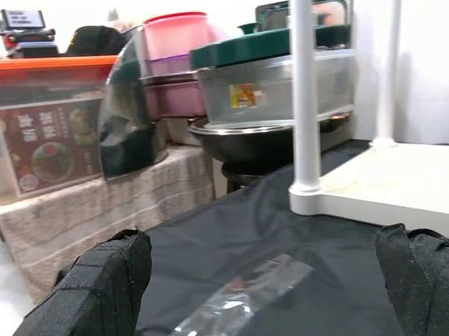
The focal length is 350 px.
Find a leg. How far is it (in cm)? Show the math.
Location: (304, 93)
Edges: (292, 95), (316, 95)
Span in the image = 316 - 292 = 24 px
True span ~ 3.2 cm
Depth = focal length * true span / span in the image = 350 * 3.2 / 24 = 46.7 cm
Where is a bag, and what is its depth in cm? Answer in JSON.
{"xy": [233, 308], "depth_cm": 33.4}
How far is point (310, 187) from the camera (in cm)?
51.5
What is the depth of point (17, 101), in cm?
70.4
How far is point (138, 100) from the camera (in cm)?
88.8
